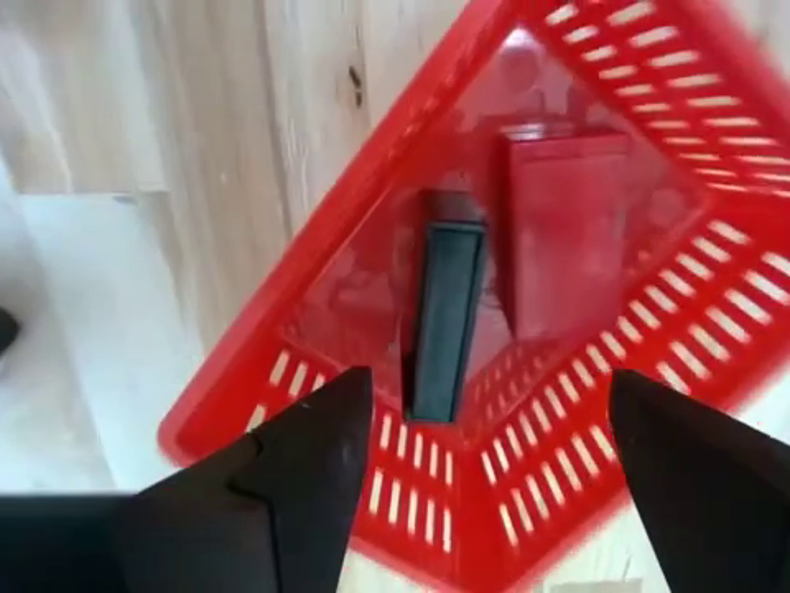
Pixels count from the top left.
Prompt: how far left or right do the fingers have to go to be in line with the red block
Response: right 2.5 cm

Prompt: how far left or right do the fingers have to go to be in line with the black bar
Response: left 1.0 cm

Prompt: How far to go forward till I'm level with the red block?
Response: roughly 5.7 cm

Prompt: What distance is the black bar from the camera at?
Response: roughly 14.2 cm

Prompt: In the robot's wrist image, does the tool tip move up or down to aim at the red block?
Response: up

